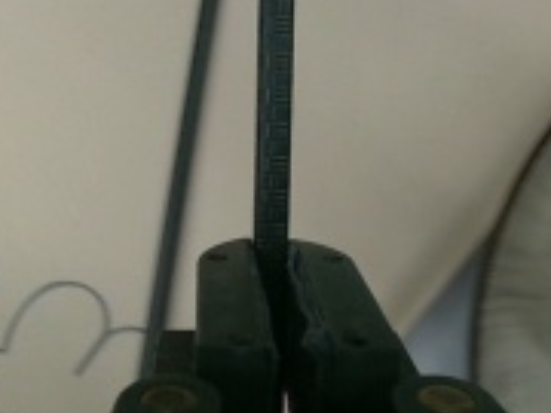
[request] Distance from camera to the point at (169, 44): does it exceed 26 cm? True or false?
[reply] False
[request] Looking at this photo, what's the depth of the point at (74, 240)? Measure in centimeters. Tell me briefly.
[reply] The z-distance from the camera to the point at (74, 240) is 18.6 cm.
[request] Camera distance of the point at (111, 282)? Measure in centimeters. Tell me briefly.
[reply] Looking through the camera, the point at (111, 282) is about 18.5 cm away.
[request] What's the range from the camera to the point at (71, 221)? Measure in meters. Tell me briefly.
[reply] From the lens, the point at (71, 221) is about 0.186 m away.
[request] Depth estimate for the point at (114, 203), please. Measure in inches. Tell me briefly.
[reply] Relative to the camera, the point at (114, 203) sits at a depth of 7.3 in.
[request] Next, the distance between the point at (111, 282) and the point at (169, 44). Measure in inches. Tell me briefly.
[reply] The point at (169, 44) lies at a distance from the point at (111, 282) of about 2.7 in.
